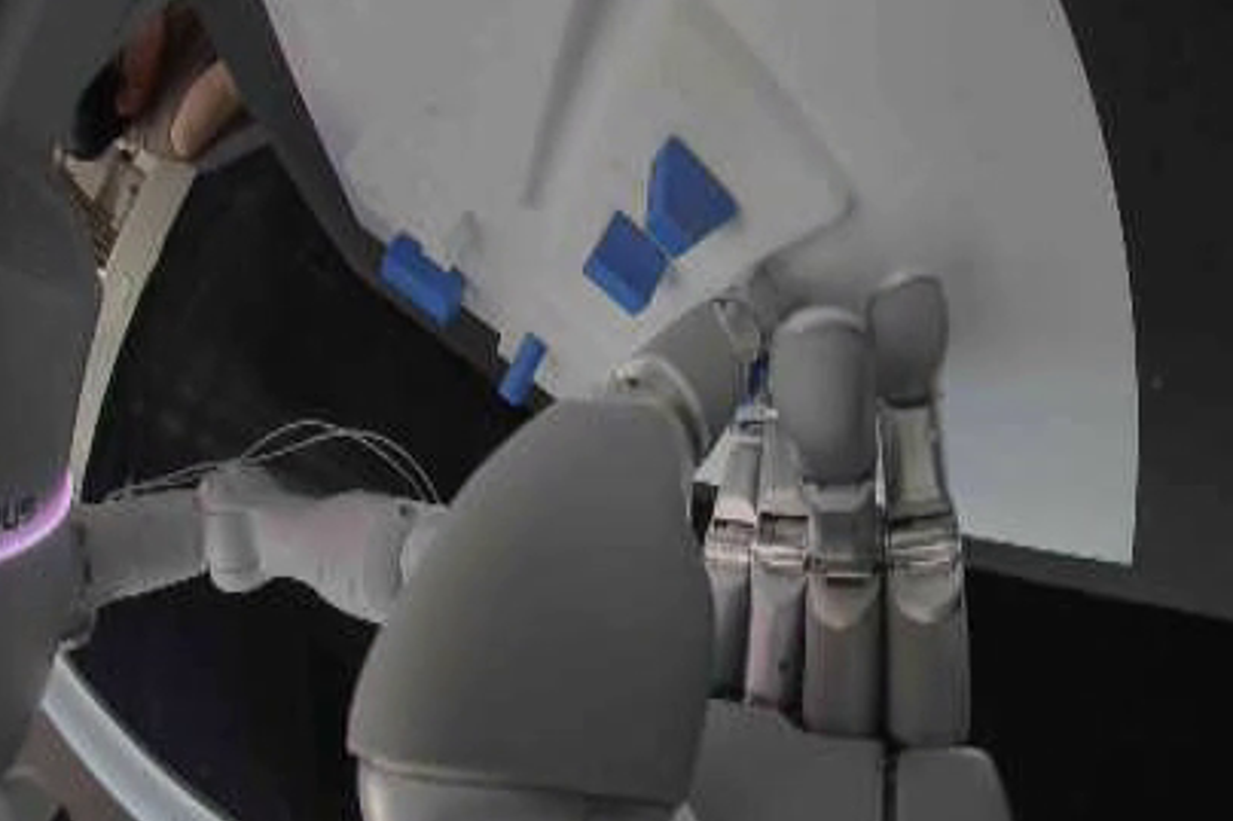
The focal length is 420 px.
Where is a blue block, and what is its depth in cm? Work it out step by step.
Location: (688, 202)
Edges: (651, 171), (707, 232)
Size in the image = √((707 − 651)² + (232 − 171)²) = 83 px
Real size ≈ 1.6 cm
Distance = focal length × real size / size in the image = 420 × 1.6 / 83 = 8.1 cm
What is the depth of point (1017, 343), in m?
0.082
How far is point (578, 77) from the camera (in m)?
0.089
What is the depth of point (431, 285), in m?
0.259
